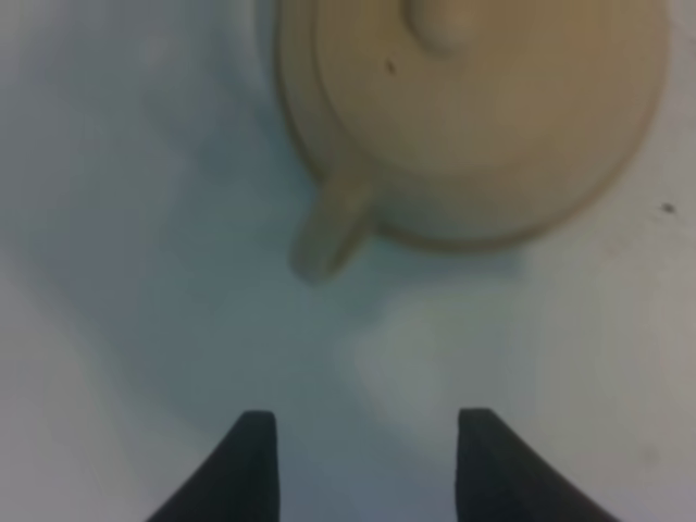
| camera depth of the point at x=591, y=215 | 21 centimetres. |
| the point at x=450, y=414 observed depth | 24 centimetres. |
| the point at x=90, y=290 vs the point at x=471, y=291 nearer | The point at x=471, y=291. |
